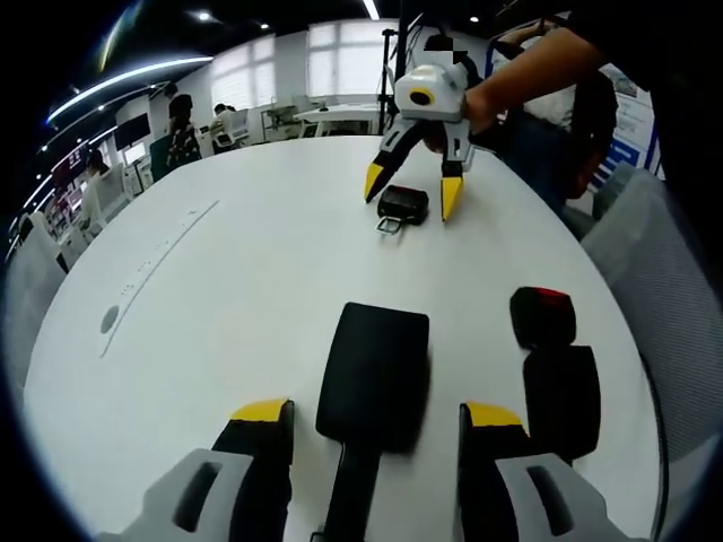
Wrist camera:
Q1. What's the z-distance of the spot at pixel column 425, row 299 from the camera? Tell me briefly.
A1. Around 7.1 inches.

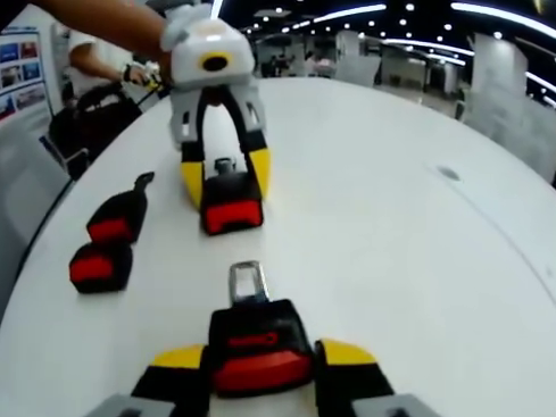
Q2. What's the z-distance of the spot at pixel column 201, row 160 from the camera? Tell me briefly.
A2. Around 8.5 inches.

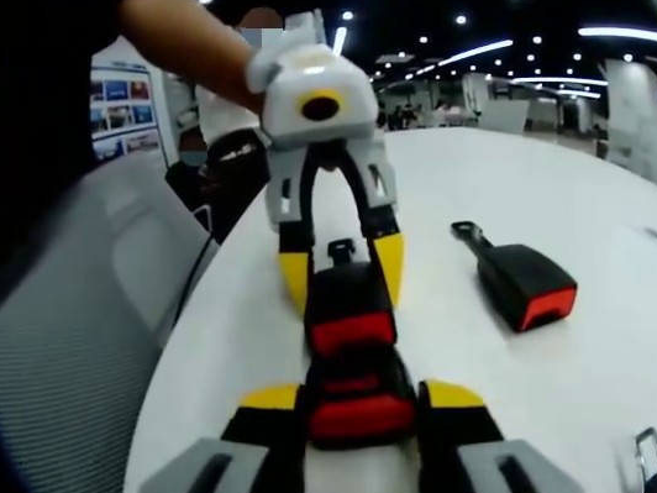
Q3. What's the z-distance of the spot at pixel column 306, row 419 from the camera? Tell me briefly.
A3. Around 3.6 inches.

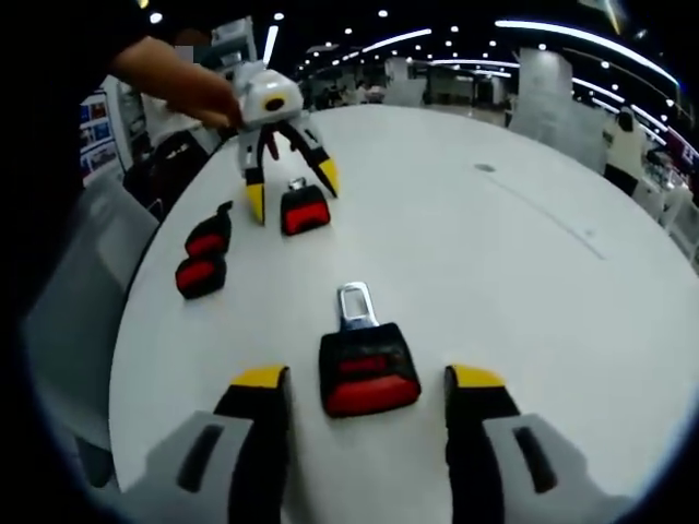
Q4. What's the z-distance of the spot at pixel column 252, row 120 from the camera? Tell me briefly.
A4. Around 8.0 inches.

